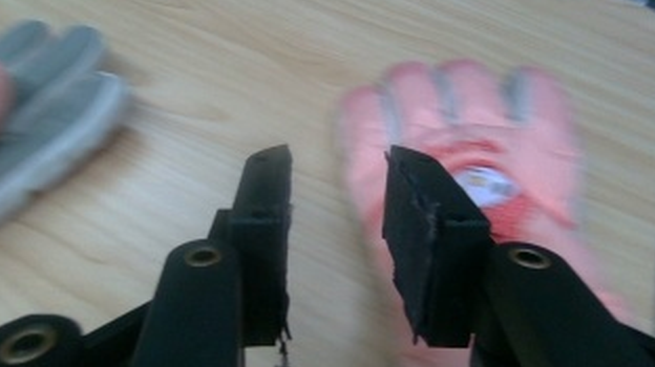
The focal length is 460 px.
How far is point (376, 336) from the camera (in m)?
0.189
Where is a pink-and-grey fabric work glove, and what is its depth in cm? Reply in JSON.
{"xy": [490, 126], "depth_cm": 19.5}
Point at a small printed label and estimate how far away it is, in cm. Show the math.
Pixel: (490, 189)
Opposite edges: (469, 168), (504, 202)
Apparent size = √((504 - 469)² + (202 - 168)²) = 49 px
Actual size ≈ 1.8 cm
Distance = focal length · actual size / apparent size = 460 · 1.8 / 49 = 16.9 cm
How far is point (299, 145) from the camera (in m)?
0.238
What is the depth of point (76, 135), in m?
0.198
